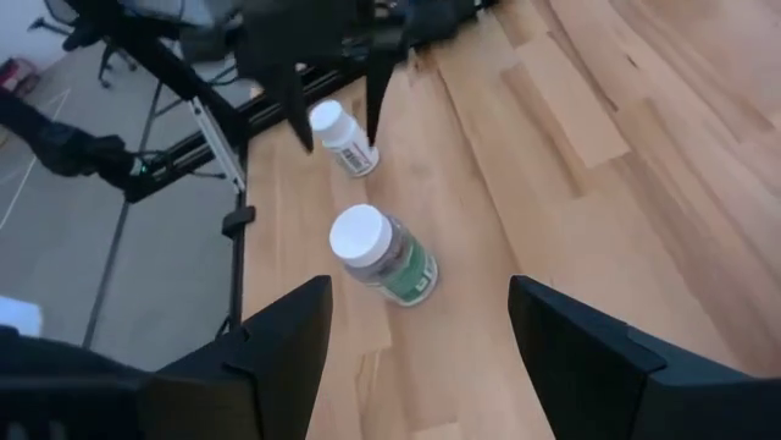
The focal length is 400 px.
How far sideways must you move the gripper to be aligned with the white bottle located at 337,128, in millimetres?
=> left: 67 millimeters
If I wanted my jaws lined up with the white cap located at 361,230, how far would I slide sideways, in millimetres?
=> left: 31 millimeters
100 millimeters forward along the gripper axis — would that still leave it short of the white cap located at 361,230?
=> yes
How much approach distance remains between the fingertips and the white bottle located at 337,128, in millimetres?
=> 359 millimeters
